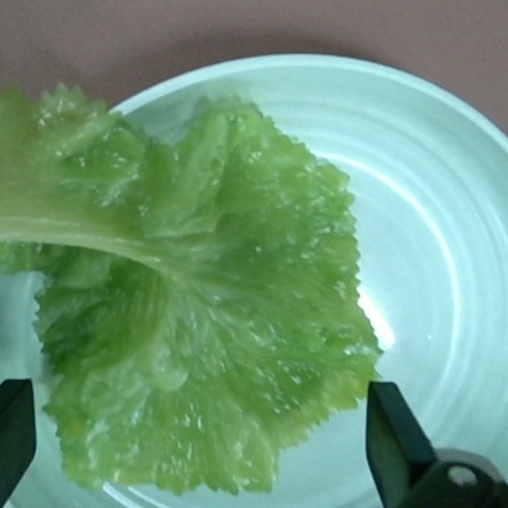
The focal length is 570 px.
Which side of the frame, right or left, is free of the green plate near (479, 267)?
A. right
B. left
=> B
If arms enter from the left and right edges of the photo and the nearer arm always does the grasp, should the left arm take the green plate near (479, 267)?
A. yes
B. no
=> B
